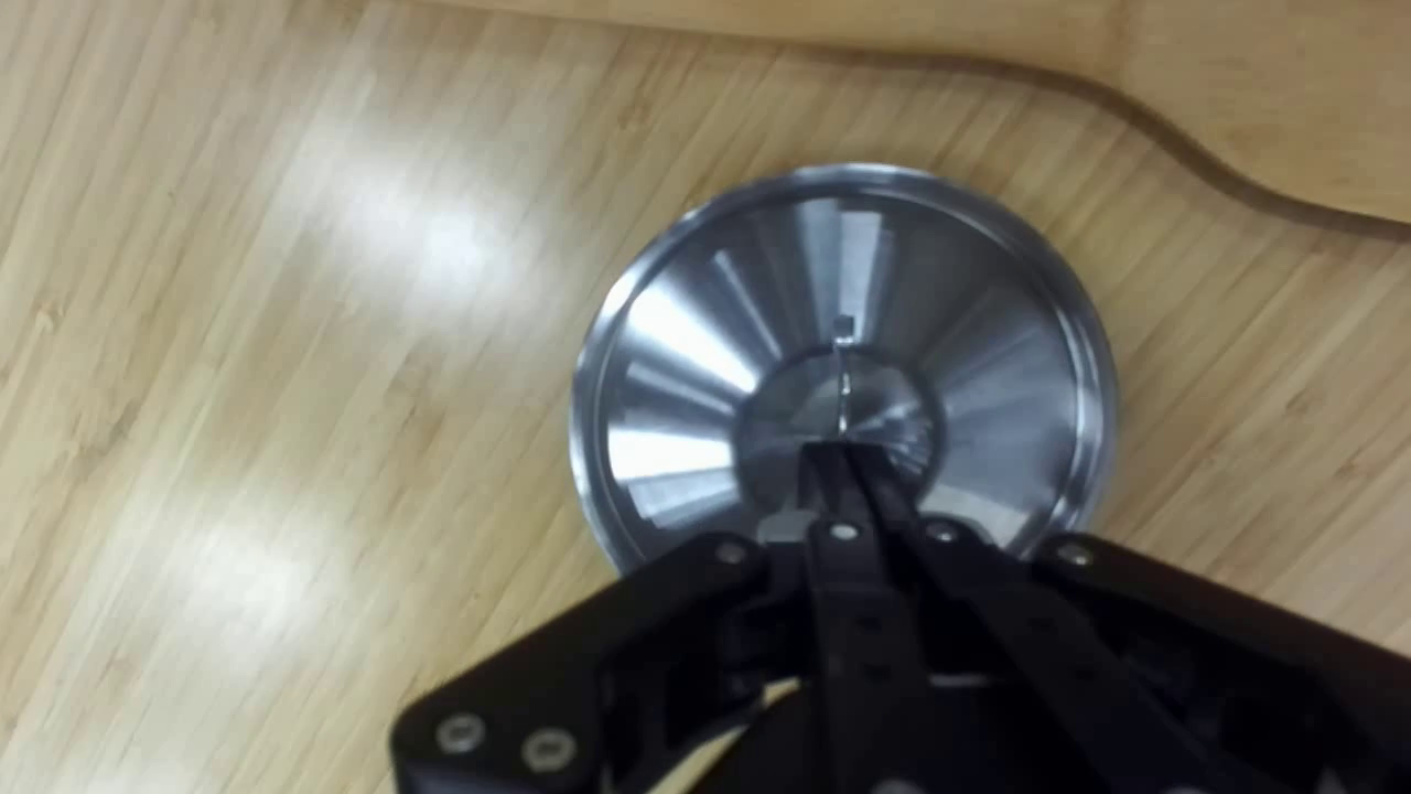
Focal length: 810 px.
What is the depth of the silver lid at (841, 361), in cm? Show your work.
True span ≈ 12.4 cm
Opposite edges: (576, 372), (1109, 351)
Span in pixels = √((1109 − 576)² + (372 − 351)²) = 533 px
Distance from the camera = focal length × true span / span in pixels = 810 × 12.4 / 533 = 18.8 cm
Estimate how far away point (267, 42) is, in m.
0.18
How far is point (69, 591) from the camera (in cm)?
22.7
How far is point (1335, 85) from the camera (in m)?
0.18
